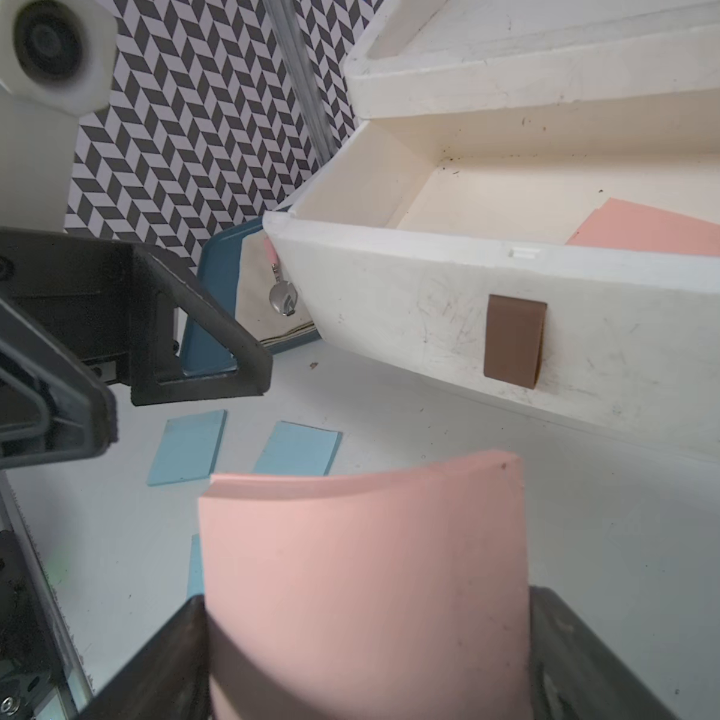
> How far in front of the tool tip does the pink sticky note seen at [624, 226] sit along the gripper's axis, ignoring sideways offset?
about 0.143 m
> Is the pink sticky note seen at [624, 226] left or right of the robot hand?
right
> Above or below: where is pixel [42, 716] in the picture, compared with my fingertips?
below
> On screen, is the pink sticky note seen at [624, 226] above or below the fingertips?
above
